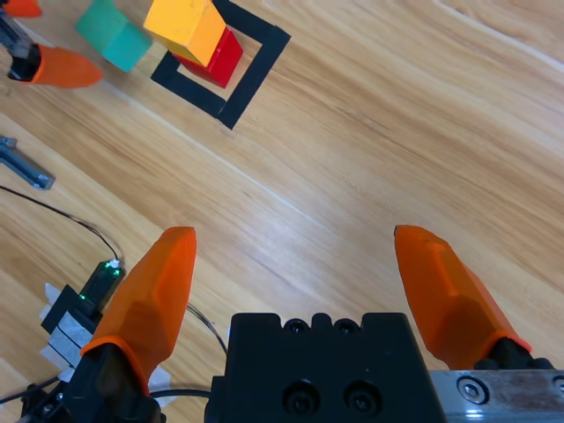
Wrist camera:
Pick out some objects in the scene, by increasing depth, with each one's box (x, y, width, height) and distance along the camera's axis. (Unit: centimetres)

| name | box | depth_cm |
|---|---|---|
| yellow cube | [144, 0, 82, 66] | 25.1 |
| red cube | [174, 27, 68, 61] | 30.1 |
| teal block | [75, 0, 77, 72] | 30.6 |
| black tape square | [152, 0, 139, 129] | 32.1 |
| dark gray metal bracket | [0, 136, 55, 54] | 35.2 |

